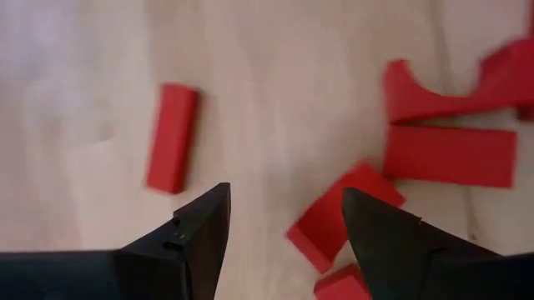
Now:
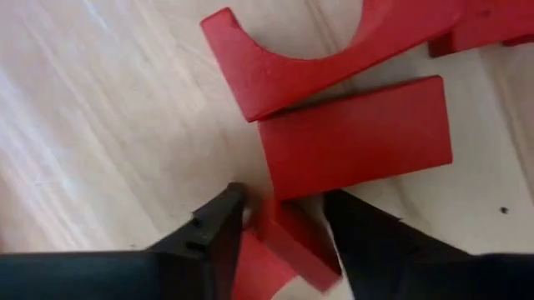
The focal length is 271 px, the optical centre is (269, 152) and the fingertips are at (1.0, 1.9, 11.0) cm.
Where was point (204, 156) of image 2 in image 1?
[348, 137]
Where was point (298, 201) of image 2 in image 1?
[395, 179]
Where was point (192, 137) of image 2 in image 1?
[345, 124]
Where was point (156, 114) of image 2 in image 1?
[332, 106]
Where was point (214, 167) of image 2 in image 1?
[350, 144]
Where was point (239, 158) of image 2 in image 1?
[366, 144]
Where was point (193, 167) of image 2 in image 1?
[339, 140]
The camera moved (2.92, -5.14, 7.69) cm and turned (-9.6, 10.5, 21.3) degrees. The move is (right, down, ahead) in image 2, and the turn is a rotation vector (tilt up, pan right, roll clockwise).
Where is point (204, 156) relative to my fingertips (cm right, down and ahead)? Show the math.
In image 1: (348, 137)
Lens distortion: small
Corrected for the turn = (348, 137) rotated by (9.6, -10.5, -21.3) degrees = (280, 74)
Disparity in y = 74 - 156 = -82 px
Pixels from centre = 74 - 152 = -78 px
Depth = (focal length * move down - pixels from centre * move ahead) / disparity = (271 * (-5.14) - (-78) * 7.69) / (-82) = (-1392.94 - (-599.82)) / (-82) = -793.12 / (-82) = 9.7 cm
Right of the camera = (x - centre x) * depth / focal length = (204 - 269) * 9.7 / 271 = -2.3 cm
Down from the camera = (y - centre y) * depth / focal length = (156 - 152) * 9.7 / 271 = 0.1 cm
Offset = (right, down, depth) - fingertips = (-2.3, 0.1, 9.7) - (1.0, 1.9, 11.0) = (-3.3, -1.8, -1.3) cm
If I closed now, would that point be between the fingertips? no
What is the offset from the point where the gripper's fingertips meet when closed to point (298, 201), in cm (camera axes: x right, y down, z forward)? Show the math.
In image 1: (395, 179)
Lens distortion: small
Corrected for the turn = (395, 179) rotated by (9.6, -10.5, -21.3) degrees = (334, 98)
Disparity in y = 98 - 201 = -103 px
Pixels from centre = 98 - 152 = -54 px
Depth = (focal length * move down - pixels from centre * move ahead) / disparity = (271 * (-5.14) - (-54) * 7.69) / (-103) = (-1392.94 - (-415.26)) / (-103) = -977.68 / (-103) = 9.5 cm
Right of the camera = (x - centre x) * depth / focal length = (298 - 269) * 9.5 / 271 = 1.0 cm
Down from the camera = (y - centre y) * depth / focal length = (201 - 152) * 9.5 / 271 = 1.7 cm
Offset = (right, down, depth) - fingertips = (1.0, 1.7, 9.5) - (1.0, 1.9, 11.0) = (0.0, -0.2, -1.5) cm
If I closed now, would that point be between the fingertips? yes
